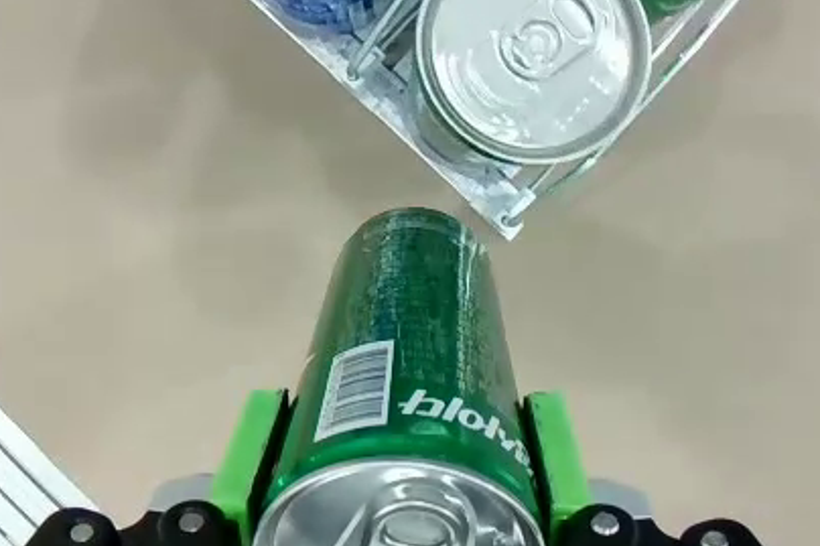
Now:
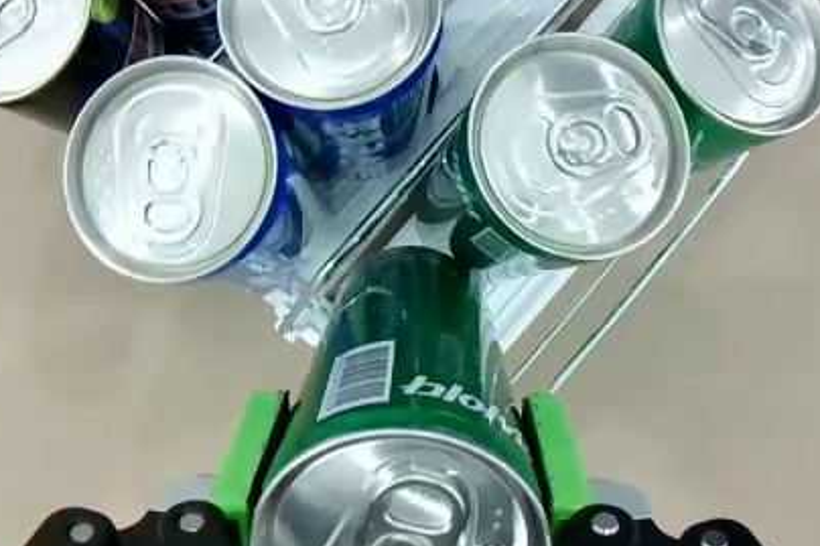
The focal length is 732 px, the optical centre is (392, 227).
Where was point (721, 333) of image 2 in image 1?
[765, 128]
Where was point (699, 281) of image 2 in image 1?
[744, 74]
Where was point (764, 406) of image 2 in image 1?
[805, 207]
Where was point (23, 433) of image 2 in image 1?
[53, 216]
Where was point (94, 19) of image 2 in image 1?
out of view
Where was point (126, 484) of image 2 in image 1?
[162, 264]
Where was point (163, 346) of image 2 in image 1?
[210, 114]
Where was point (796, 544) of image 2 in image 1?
out of view
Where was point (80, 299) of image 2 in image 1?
[124, 71]
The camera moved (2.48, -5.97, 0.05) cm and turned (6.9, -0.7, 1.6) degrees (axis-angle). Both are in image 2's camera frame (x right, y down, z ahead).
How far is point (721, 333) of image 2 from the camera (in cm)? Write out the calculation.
Same point in image 1: (765, 128)
Lens distortion: too large to triangulate
Depth by eye ≈ 29.7 cm
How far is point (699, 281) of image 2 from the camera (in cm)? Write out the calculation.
Same point in image 1: (744, 74)
Lens distortion: too large to triangulate
Depth by eye ≈ 29.8 cm
